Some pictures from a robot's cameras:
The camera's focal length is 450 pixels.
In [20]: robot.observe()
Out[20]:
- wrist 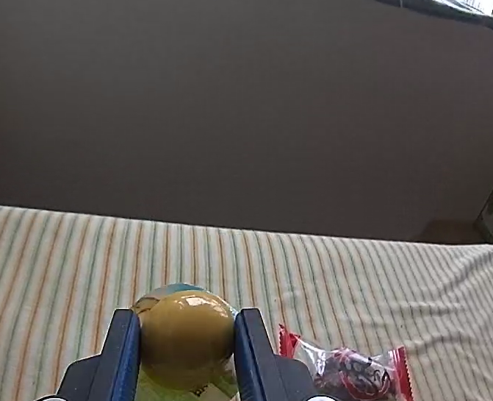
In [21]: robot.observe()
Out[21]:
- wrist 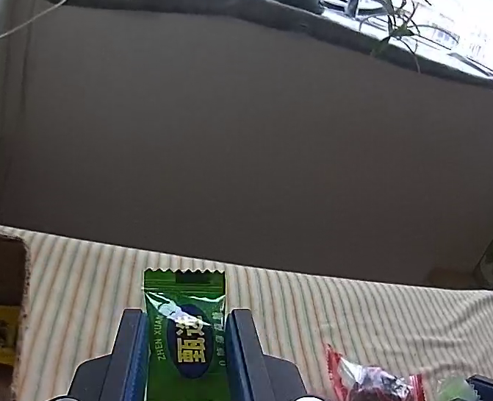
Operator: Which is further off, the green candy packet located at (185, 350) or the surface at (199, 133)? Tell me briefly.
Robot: Probably the surface at (199, 133).
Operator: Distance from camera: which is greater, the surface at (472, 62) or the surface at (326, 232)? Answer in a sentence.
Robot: That's the surface at (472, 62).
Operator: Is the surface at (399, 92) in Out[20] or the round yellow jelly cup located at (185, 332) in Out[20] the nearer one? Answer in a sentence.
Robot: It's the round yellow jelly cup located at (185, 332) in Out[20].
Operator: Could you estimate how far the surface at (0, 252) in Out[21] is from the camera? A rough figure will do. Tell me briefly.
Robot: 23 centimetres, roughly.
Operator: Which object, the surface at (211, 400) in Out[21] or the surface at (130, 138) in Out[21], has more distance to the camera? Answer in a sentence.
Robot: The surface at (130, 138) in Out[21] lies farther out.
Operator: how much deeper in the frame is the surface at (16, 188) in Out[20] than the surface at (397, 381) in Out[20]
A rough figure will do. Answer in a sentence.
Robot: The gap is 50 centimetres.
